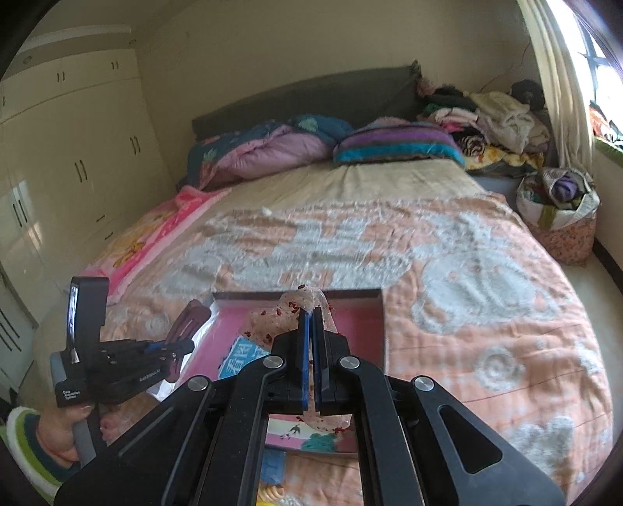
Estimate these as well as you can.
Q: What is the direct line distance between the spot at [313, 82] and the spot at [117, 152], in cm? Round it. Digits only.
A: 213
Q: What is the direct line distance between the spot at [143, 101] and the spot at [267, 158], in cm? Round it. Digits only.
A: 235
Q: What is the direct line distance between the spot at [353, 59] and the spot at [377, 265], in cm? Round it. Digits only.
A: 204
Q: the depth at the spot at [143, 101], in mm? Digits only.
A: 1926
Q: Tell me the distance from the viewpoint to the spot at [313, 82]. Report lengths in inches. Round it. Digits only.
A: 65
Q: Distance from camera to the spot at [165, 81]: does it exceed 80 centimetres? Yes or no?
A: Yes.
